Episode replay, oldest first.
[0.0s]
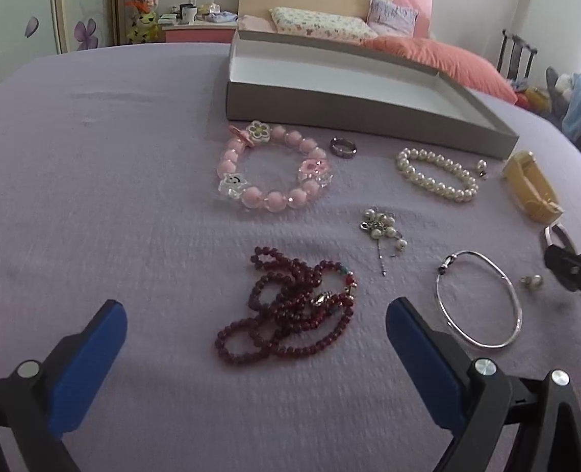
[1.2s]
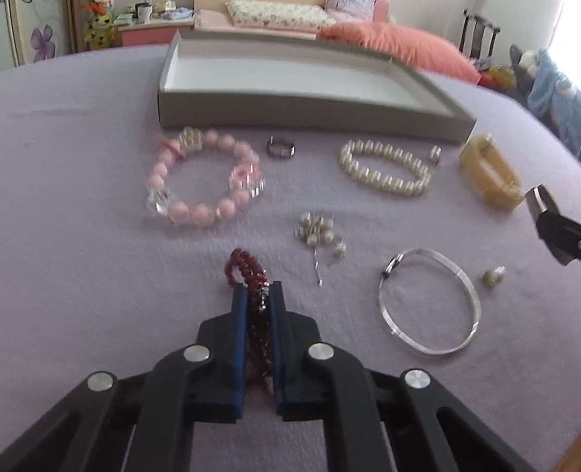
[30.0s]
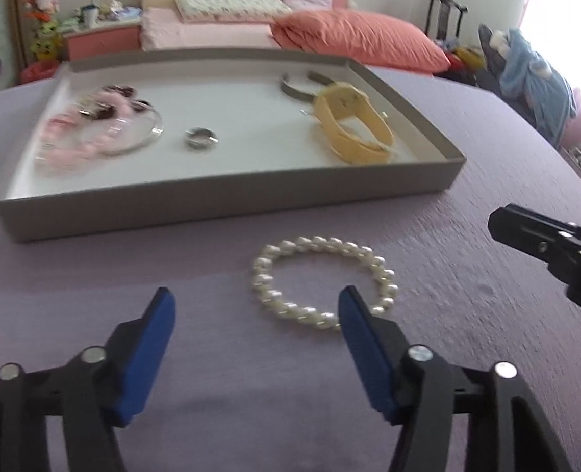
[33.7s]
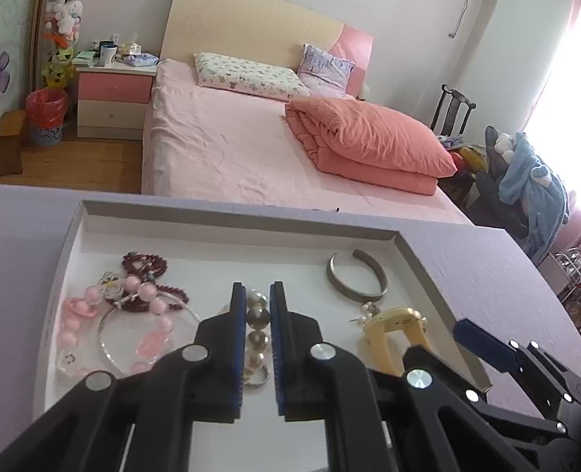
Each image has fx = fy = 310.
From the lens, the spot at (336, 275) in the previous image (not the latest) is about 17.2 centimeters away.
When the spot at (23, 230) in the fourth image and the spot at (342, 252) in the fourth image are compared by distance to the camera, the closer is the spot at (23, 230) in the fourth image.
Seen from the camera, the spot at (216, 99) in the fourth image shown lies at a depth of 138.4 centimeters.
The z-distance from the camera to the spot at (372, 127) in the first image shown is 26.2 centimeters.
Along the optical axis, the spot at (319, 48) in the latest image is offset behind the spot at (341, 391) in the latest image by 185.3 centimeters.
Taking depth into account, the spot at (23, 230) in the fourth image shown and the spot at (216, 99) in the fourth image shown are 136.4 centimeters apart.
